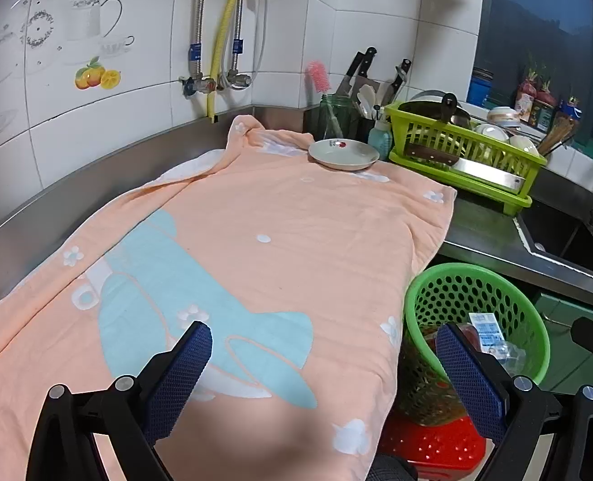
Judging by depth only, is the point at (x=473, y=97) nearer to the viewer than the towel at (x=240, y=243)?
Nope.
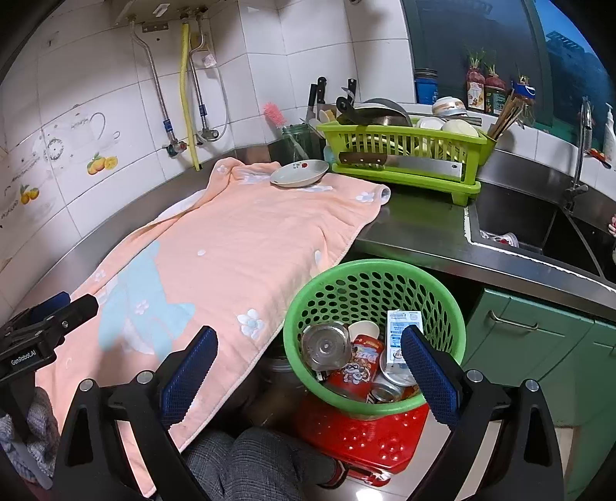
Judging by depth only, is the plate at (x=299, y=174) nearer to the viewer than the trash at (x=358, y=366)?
Nope.
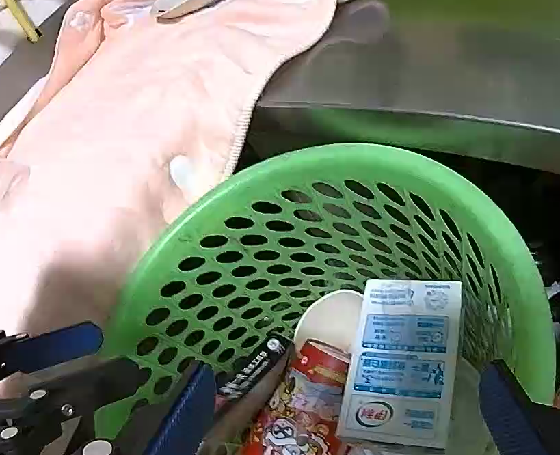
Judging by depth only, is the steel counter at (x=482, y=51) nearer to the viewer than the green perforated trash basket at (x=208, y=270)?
Yep.
